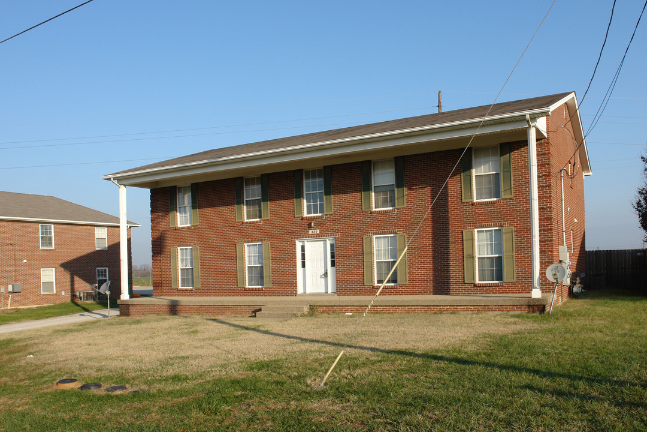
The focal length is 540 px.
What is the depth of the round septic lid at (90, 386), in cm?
785.9
